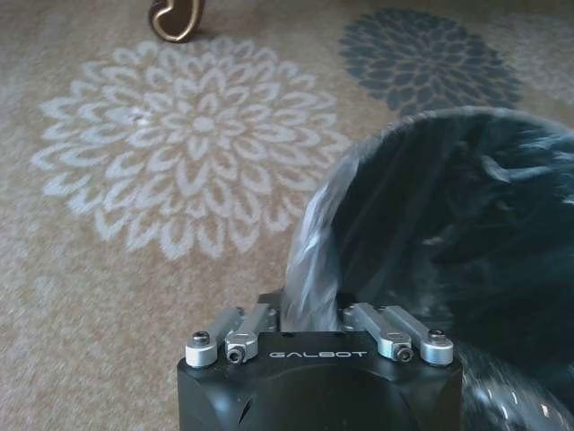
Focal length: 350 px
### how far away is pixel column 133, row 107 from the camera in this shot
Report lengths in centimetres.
about 53.2 centimetres

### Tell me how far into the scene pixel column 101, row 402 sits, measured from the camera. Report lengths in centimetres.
about 34.2 centimetres

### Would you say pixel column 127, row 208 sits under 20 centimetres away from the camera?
no

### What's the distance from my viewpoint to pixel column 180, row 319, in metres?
about 0.392 metres

